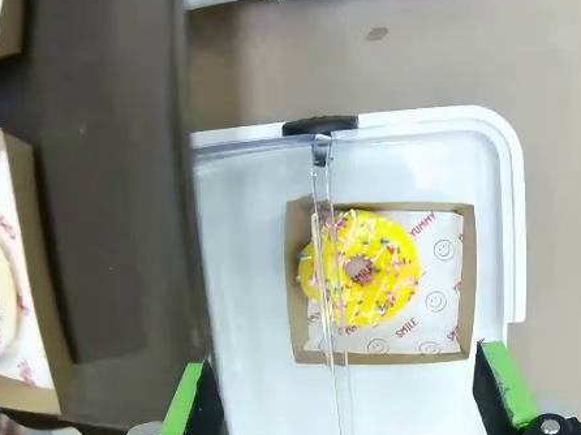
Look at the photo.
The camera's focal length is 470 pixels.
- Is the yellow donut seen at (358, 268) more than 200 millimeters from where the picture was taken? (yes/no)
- Yes
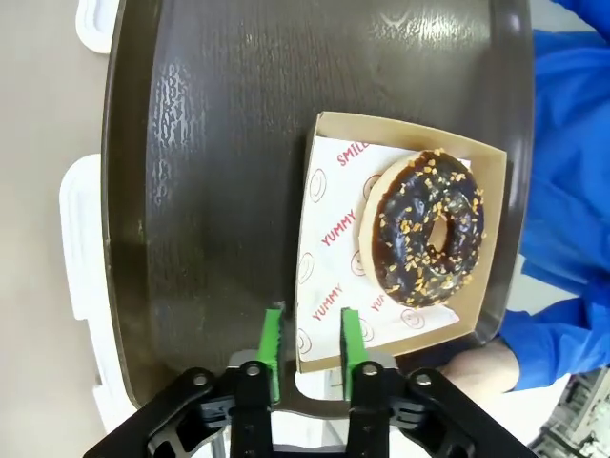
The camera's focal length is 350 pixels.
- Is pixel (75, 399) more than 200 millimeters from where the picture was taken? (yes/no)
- Yes
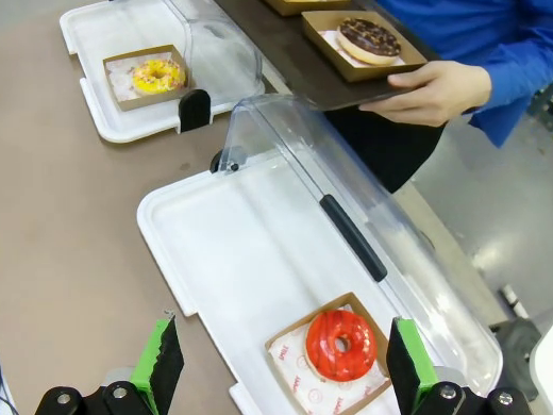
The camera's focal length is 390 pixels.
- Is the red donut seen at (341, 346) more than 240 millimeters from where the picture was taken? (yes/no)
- Yes
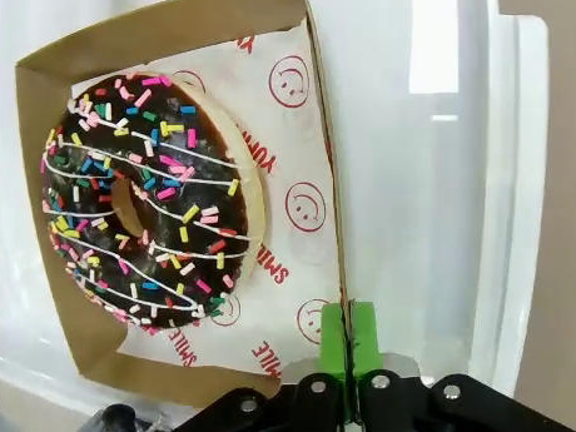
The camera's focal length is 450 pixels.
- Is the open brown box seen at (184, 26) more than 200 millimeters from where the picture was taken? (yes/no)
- No
